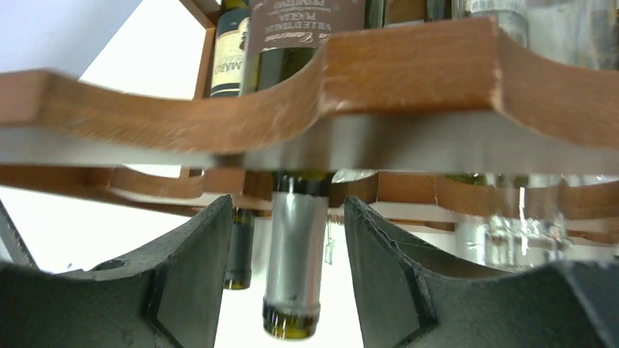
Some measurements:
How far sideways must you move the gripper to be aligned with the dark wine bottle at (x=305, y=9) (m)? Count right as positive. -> 0.008
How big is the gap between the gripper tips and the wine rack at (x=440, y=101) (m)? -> 0.107
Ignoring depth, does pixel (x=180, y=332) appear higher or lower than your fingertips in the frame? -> lower
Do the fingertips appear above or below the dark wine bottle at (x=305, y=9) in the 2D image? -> below
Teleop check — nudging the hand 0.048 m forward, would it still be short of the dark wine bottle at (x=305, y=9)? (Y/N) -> Y
